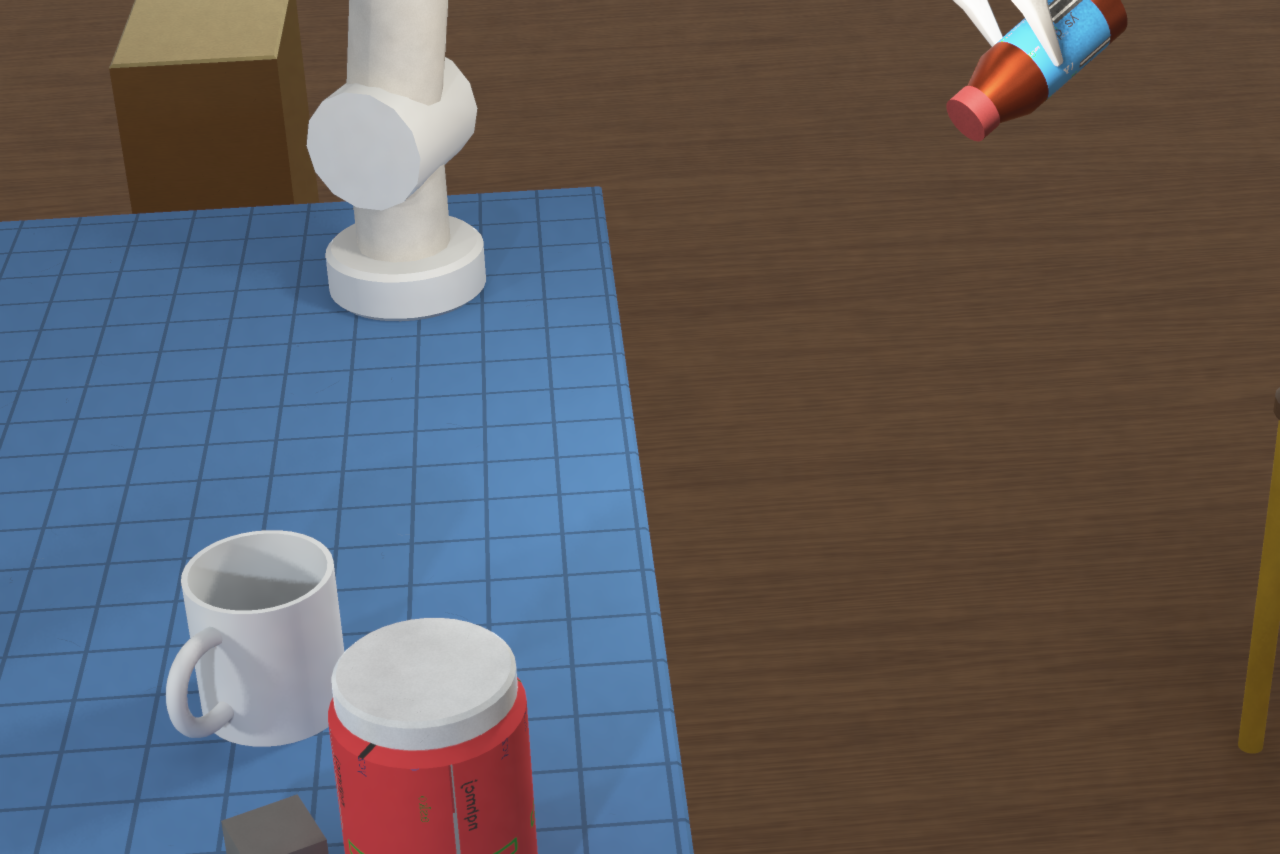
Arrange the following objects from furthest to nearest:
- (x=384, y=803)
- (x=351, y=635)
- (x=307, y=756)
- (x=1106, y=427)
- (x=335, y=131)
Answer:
1. (x=1106, y=427)
2. (x=335, y=131)
3. (x=351, y=635)
4. (x=307, y=756)
5. (x=384, y=803)

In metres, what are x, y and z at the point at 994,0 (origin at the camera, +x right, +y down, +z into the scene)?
(0.763, -0.918, 4.804)

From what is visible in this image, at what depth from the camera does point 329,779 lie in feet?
3.542

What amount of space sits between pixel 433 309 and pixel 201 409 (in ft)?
0.588

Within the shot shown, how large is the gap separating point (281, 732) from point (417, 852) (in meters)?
0.189

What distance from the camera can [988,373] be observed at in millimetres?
3363

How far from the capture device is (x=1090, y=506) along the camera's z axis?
3030 mm

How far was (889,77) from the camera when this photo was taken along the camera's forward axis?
443.2 cm

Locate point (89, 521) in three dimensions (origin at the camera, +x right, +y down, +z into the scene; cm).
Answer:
(-31.9, 5.5, 129.2)

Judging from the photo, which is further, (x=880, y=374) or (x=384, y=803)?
(x=880, y=374)

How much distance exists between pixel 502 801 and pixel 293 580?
0.246m

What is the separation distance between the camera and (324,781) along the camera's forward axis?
107.8 centimetres

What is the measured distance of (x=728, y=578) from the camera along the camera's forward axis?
2.907 metres

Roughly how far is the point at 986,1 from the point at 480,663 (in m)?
0.574

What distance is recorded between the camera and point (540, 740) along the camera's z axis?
1101mm

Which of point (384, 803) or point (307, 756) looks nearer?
point (384, 803)

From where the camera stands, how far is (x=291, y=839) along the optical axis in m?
0.986
